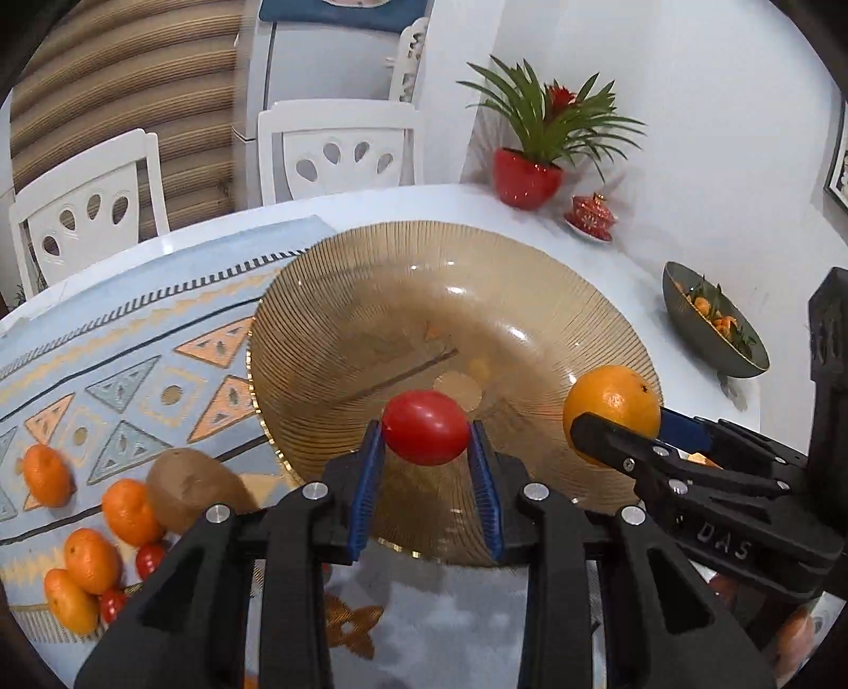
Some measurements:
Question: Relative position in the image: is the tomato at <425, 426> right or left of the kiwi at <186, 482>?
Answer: Right

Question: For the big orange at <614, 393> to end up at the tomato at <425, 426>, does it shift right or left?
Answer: Left

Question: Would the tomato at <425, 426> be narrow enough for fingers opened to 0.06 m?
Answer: Yes

